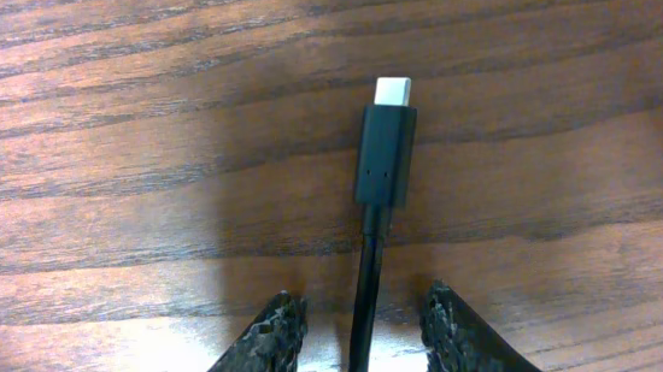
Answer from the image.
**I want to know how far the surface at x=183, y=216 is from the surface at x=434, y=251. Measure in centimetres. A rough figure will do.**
approx. 6 centimetres

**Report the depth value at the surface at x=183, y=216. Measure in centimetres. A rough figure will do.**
approx. 10 centimetres

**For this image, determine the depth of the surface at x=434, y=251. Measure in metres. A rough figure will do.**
approx. 0.10 metres

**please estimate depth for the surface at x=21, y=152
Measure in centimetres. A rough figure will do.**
approx. 10 centimetres

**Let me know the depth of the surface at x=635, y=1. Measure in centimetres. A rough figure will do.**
approx. 9 centimetres

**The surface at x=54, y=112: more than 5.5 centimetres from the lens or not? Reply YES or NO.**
YES

